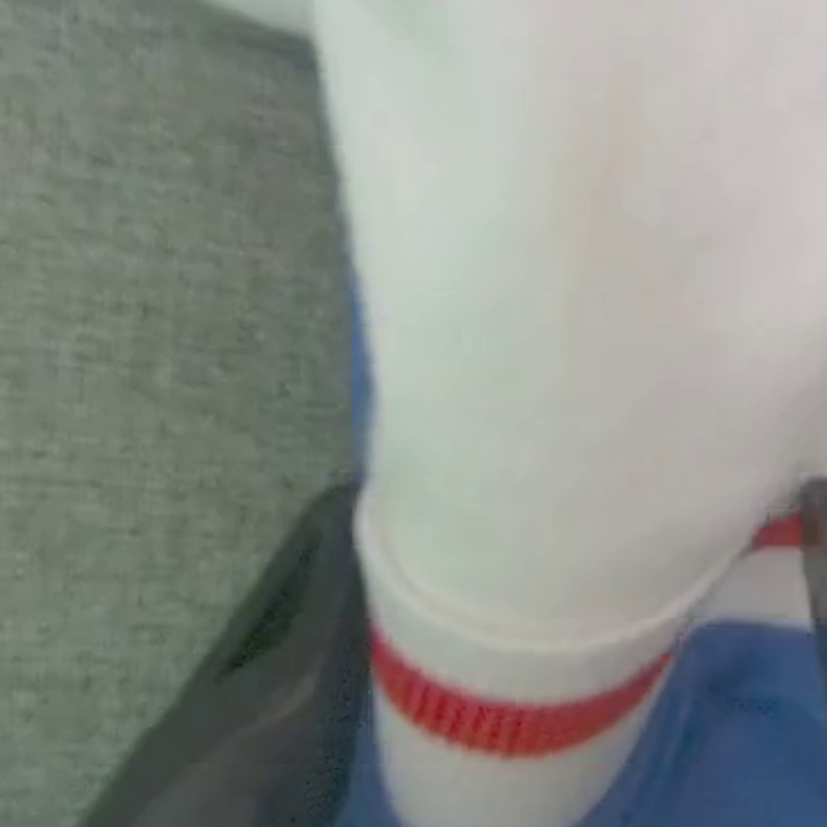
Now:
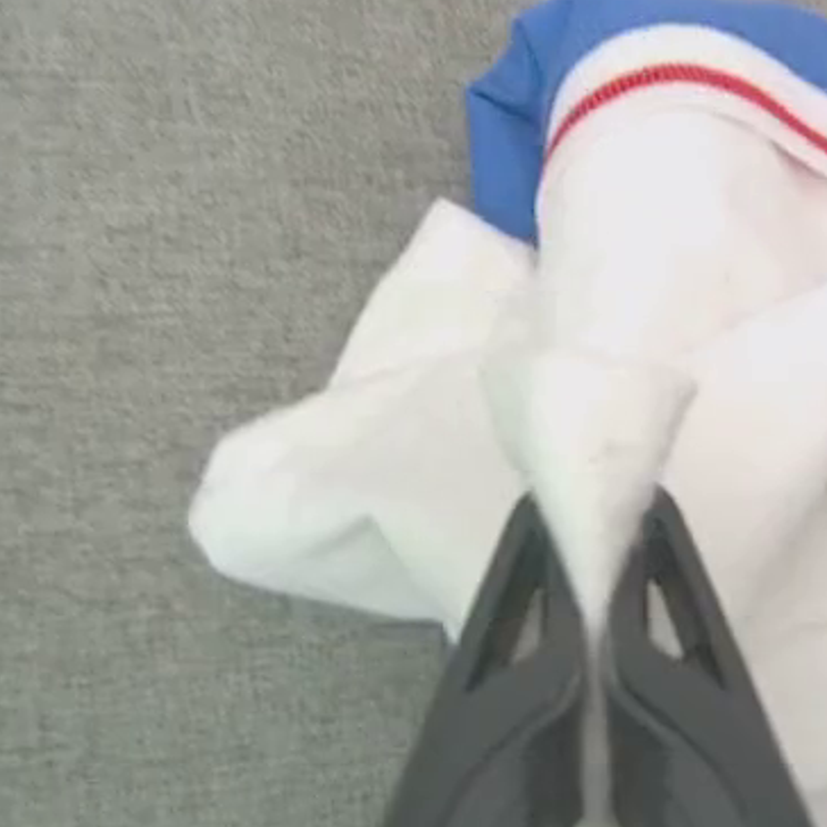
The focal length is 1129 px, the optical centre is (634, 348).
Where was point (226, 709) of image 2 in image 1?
out of view
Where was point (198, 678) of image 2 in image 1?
out of view
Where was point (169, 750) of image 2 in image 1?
out of view
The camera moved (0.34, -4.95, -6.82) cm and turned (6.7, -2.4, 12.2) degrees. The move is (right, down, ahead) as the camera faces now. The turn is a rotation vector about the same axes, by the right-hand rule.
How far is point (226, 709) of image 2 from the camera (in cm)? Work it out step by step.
Match in image 1: out of view, so can't triangulate
Depth by eye: about 15.9 cm
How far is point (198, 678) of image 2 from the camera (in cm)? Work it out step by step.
Match in image 1: out of view, so can't triangulate
Depth by eye: about 15.8 cm
